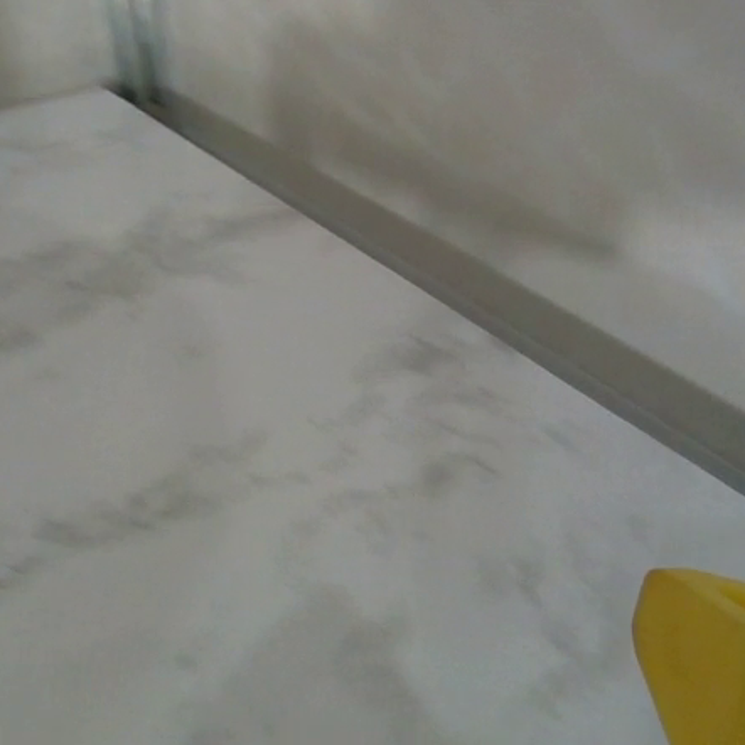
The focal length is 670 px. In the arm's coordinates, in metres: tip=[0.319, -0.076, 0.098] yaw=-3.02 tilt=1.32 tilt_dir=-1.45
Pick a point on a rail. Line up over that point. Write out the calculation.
Rail: at (476, 299)
Going straight down, the gripper lands: below the image
Gap right in the image ≈ 0.084 m
Gap up in the image ≈ 0.236 m
Image right, in the arm's axes = (cos(yaw), sin(yaw)) = (cos(-3.02), sin(-3.02)) = (-0.993, -0.121)
Image up, in the arm's axes = (-sin(yaw), cos(yaw)) = (0.121, -0.993)
Move = gap right × image right + gap up × image up = 0.084 × (-0.993, -0.121) + 0.236 × (0.121, -0.993) = (-0.055, -0.245) m
Goal = tip + move = (0.319, -0.076) + (-0.055, -0.245) = (0.264, -0.321) m
Distance to move = √((-0.055)² + (-0.245)²) = 0.251 m
Already lined up (within 0.02 m)? 0.251 ≥ 0.02, so no
